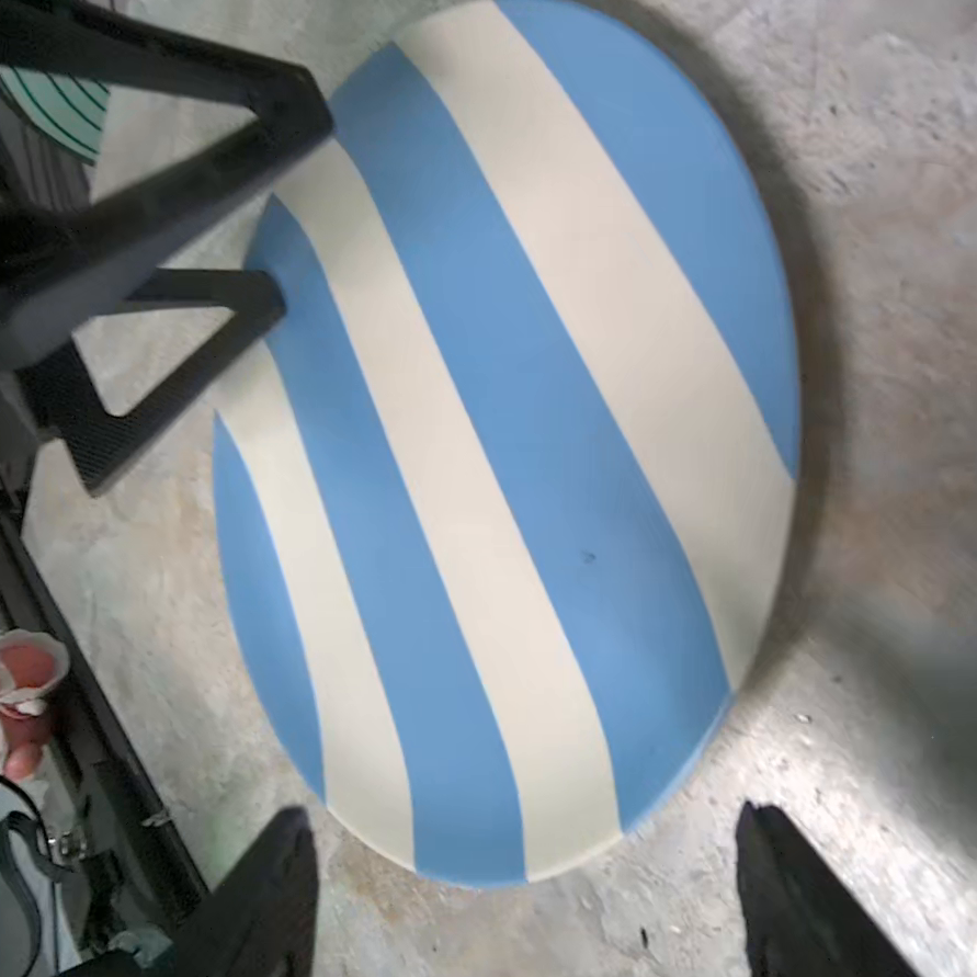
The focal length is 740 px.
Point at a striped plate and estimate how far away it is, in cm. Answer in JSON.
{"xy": [509, 415], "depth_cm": 17.3}
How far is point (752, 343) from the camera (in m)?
0.136
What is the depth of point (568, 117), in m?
0.166
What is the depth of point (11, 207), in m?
0.113
